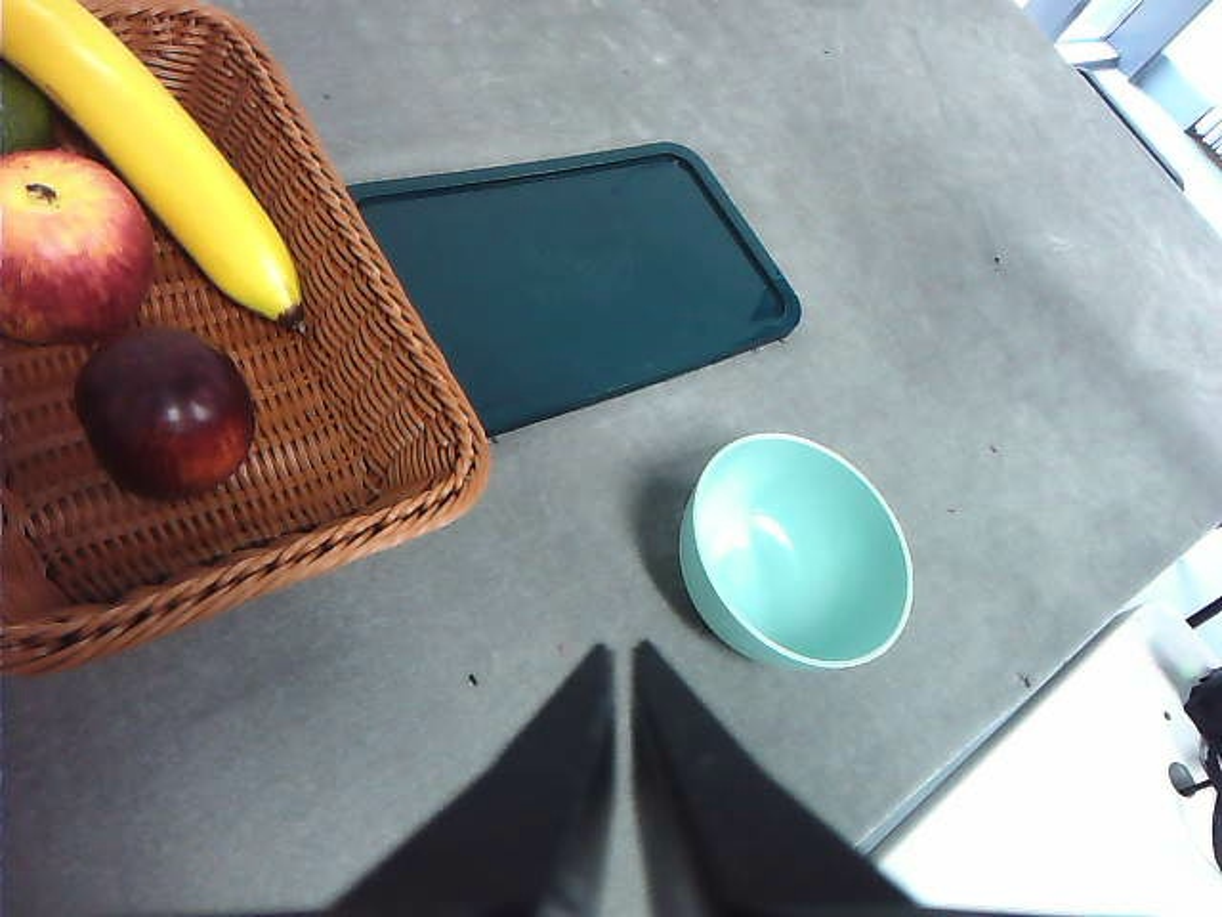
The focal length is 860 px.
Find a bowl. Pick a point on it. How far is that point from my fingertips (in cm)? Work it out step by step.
Where the fingertips would meet: at (632, 668), depth ≈ 12.3 cm
Bowl: at (795, 553), depth ≈ 47.2 cm
Ahead = object depth − fingertip depth = 47.2 − 12.3 = 34.9 cm
Right of the fingertips ≈ 9.2 cm
Down from the fingertips ≈ 2.1 cm
Distance = √(ahead² + right² + down²) = √(34.9² + 9.2² + 2.1²) = 36.2 cm
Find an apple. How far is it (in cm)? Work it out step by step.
Position in the image: (69, 245)
Opposite edges: (78, 153), (78, 341)
Apparent size = 341 − 153 = 188 px
Actual size ≈ 7.3 cm
Distance from the camera = focal length × actual size / apparent size = 860 × 7.3 / 188 = 33.4 cm
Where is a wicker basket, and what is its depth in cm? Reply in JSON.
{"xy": [390, 470], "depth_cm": 38.8}
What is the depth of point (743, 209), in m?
0.613
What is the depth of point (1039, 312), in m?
0.697
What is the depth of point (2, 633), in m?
0.264
